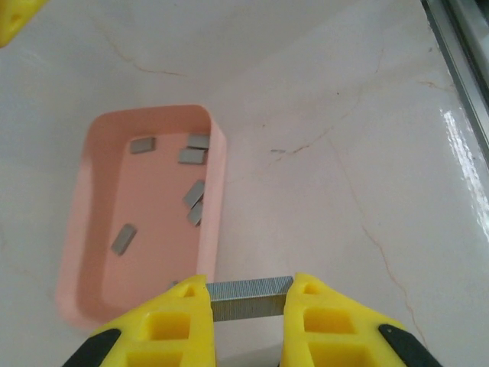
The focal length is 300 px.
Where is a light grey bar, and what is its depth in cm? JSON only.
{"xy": [127, 231], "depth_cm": 27.8}
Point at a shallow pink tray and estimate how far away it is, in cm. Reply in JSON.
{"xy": [123, 187], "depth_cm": 29.6}
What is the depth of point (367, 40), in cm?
24.4
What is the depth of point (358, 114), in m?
0.23
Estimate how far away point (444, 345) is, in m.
0.18
